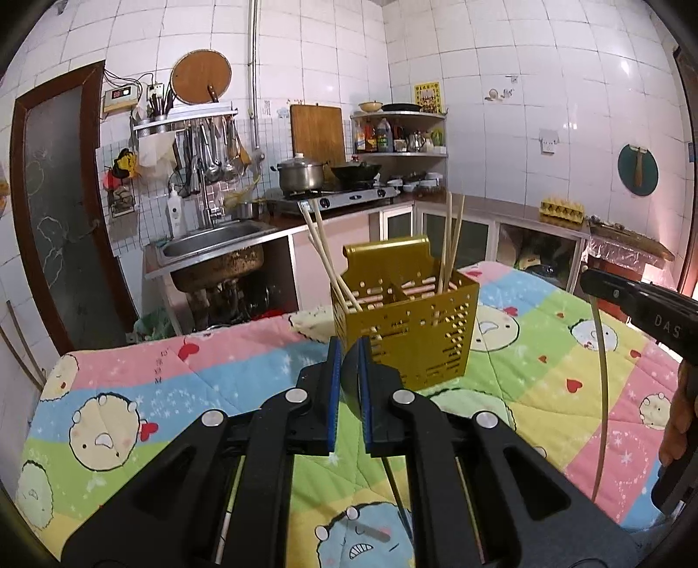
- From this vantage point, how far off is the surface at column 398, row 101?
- 2.011 m.
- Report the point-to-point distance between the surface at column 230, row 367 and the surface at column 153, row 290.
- 1.291 m.
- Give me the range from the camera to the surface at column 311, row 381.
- 0.088 m.
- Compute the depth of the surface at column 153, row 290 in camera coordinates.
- 1.229 m.
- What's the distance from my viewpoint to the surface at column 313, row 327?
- 0.415 m.
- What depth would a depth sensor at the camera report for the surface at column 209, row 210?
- 1.281 m.
